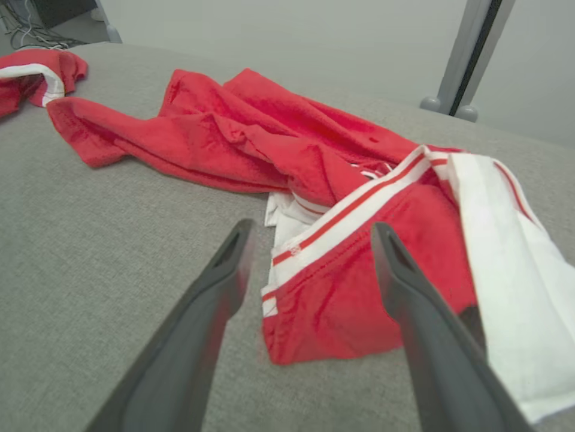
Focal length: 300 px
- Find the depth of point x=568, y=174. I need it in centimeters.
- 22.8 centimeters
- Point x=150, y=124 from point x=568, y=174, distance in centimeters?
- 35.3 centimeters
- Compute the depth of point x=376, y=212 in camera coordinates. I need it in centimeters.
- 13.8 centimeters
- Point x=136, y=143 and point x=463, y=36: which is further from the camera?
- point x=463, y=36
